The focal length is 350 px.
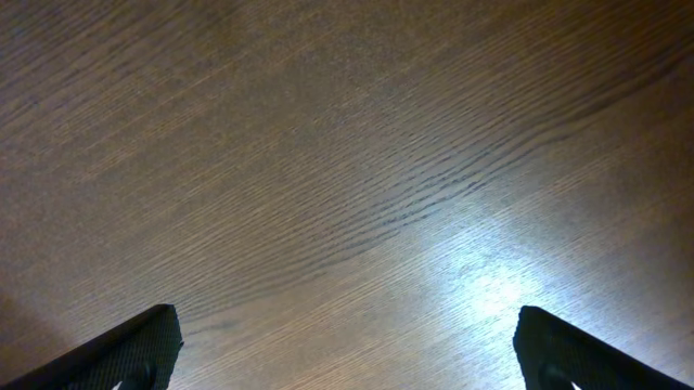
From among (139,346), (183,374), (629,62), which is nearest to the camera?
(139,346)

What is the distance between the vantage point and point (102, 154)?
0.211m

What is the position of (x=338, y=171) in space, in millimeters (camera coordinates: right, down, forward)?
(-3, -14, 228)

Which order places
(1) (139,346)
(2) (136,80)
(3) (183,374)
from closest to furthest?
1. (1) (139,346)
2. (2) (136,80)
3. (3) (183,374)

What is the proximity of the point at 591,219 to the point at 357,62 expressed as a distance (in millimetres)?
205

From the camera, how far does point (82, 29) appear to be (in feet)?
0.626

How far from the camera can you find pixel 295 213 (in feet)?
0.767

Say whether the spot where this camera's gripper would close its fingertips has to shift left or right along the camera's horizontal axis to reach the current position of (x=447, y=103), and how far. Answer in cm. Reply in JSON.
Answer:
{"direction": "right", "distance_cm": 6.5}

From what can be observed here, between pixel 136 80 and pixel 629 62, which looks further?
pixel 629 62

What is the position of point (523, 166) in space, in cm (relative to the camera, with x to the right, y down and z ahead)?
(12.2, -1.9, 23.9)

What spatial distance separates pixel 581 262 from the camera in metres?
0.267

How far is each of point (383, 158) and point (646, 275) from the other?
0.237 meters

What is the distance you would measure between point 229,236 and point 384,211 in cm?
10.5

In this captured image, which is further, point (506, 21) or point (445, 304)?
point (445, 304)

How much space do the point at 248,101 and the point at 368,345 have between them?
0.648ft

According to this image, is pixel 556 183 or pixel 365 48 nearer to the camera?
pixel 365 48

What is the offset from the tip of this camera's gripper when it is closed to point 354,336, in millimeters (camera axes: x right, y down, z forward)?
(8, 74, 172)

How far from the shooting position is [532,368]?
0.283 ft

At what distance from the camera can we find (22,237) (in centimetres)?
22.1

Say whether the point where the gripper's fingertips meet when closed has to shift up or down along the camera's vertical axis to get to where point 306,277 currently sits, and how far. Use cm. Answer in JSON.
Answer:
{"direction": "down", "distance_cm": 2.5}

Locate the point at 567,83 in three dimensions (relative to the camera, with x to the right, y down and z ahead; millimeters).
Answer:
(144, -71, 224)

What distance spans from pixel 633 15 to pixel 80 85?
1.094 feet

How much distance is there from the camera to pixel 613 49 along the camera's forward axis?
22.1 centimetres

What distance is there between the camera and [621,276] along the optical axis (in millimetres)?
274

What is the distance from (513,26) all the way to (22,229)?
0.329 m

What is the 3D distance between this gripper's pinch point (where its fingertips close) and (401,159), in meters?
0.151

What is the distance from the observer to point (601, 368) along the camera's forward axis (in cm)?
6.4
